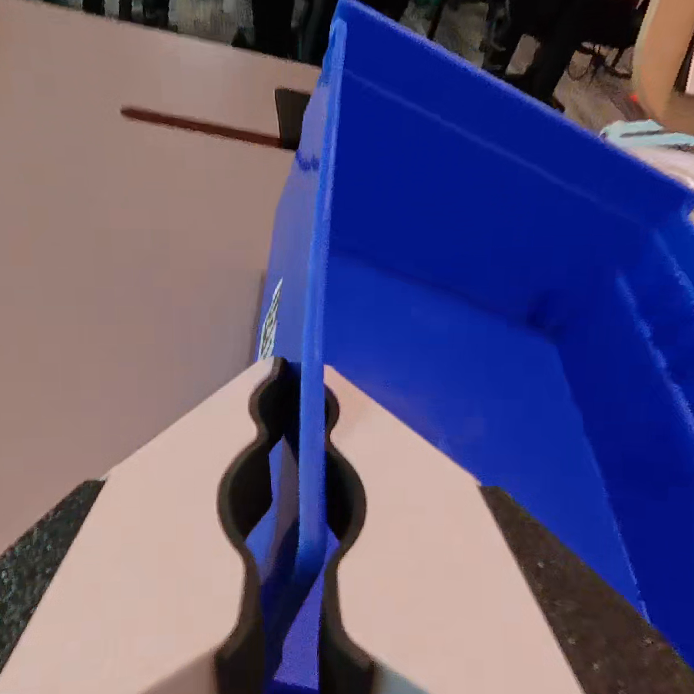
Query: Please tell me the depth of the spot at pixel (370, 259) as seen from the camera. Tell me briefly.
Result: Along the camera's viewing axis, the spot at pixel (370, 259) is 14.1 in out.
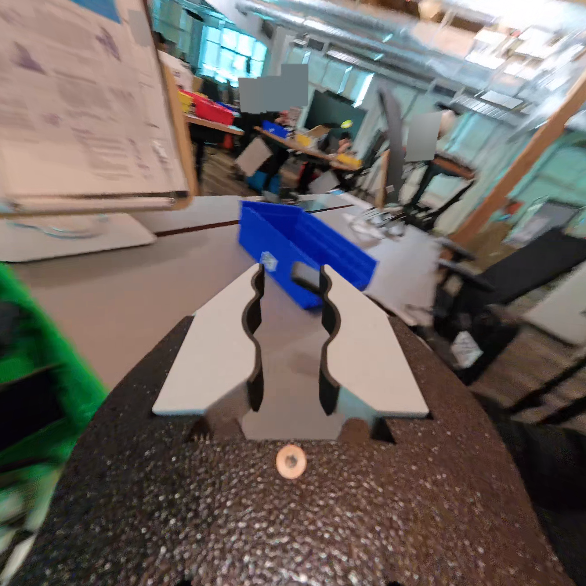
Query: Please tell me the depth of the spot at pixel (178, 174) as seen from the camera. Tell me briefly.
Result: Along the camera's viewing axis, the spot at pixel (178, 174) is 17.4 in out.
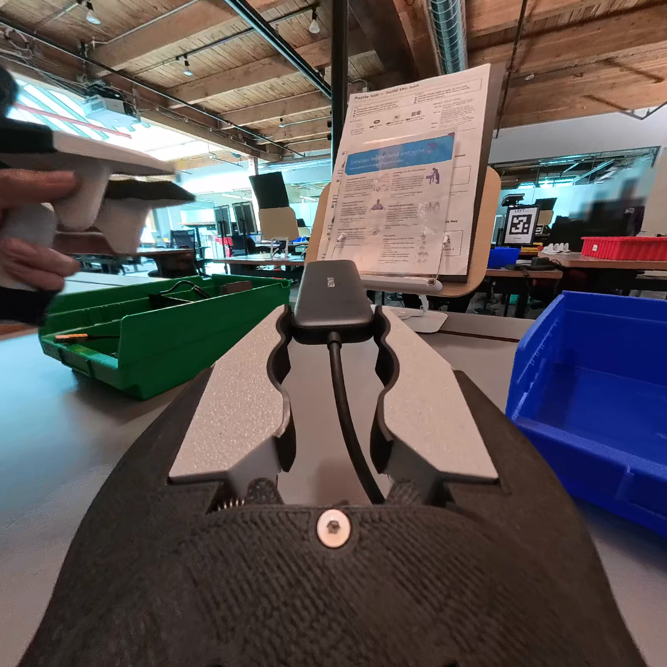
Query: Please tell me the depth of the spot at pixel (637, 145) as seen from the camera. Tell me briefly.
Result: Along the camera's viewing axis, the spot at pixel (637, 145) is 194.1 in out.
